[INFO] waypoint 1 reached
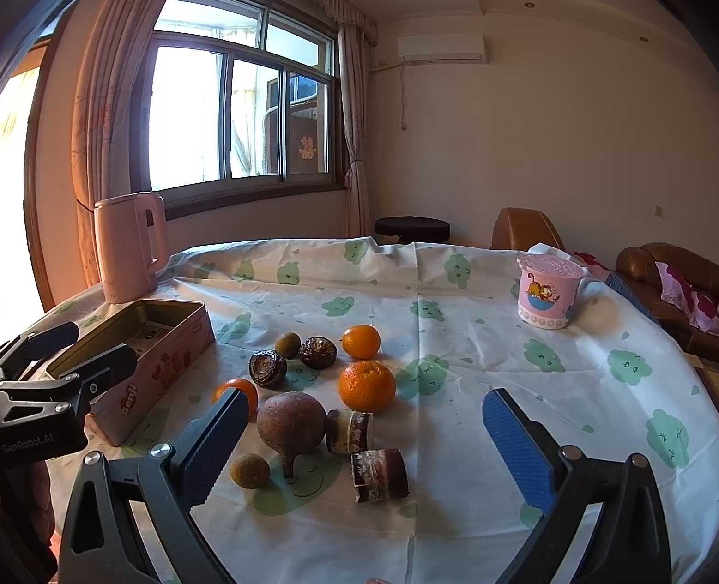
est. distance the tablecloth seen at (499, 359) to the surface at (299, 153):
218 centimeters.
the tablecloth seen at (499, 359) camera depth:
27 centimeters.
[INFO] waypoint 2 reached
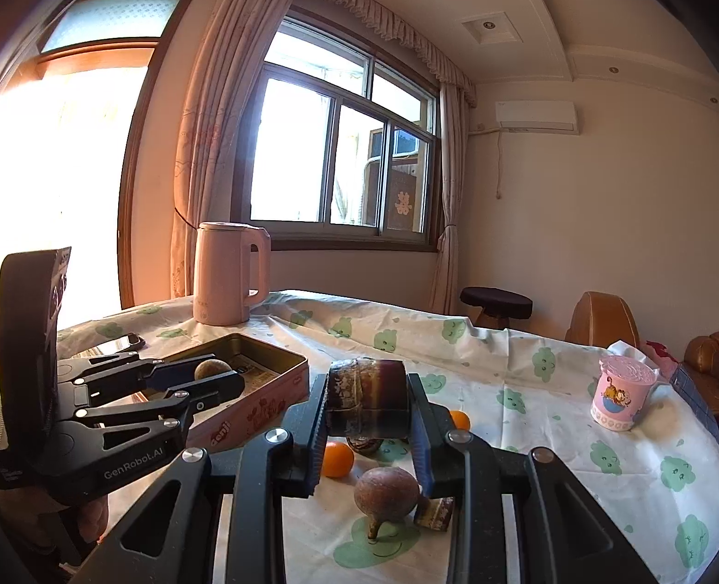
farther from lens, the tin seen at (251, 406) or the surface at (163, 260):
The surface at (163, 260).
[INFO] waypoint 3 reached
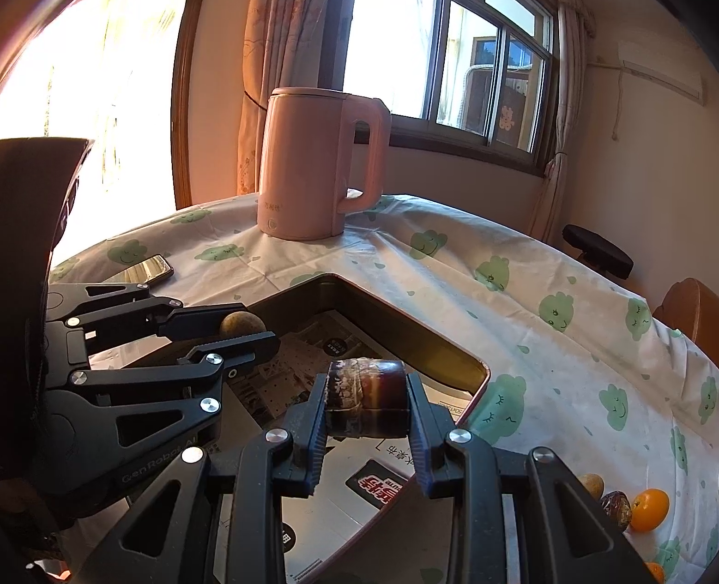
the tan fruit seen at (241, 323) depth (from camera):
14 centimeters.
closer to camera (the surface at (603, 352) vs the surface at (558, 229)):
The surface at (603, 352).
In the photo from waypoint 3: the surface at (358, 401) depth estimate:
9 centimeters.
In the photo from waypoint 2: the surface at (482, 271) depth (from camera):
248 centimeters.
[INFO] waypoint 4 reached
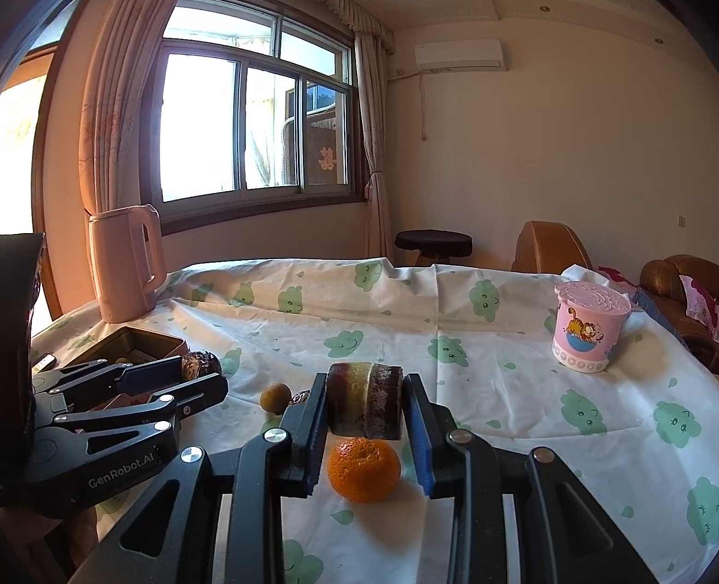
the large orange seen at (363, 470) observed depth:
14 centimeters.
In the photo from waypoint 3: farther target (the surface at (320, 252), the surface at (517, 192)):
The surface at (517, 192).
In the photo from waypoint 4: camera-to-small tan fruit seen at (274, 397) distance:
22 centimeters.
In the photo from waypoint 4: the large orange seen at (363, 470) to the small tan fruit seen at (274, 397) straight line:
11 centimeters.
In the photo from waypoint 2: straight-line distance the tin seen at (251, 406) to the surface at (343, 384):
20 centimeters.
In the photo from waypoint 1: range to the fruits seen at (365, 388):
20 centimeters.
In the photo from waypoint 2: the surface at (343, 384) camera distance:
10 centimeters.
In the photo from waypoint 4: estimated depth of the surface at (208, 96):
113 centimeters.
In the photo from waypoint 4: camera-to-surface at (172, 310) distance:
44 centimeters.
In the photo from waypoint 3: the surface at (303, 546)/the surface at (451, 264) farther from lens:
The surface at (451, 264).
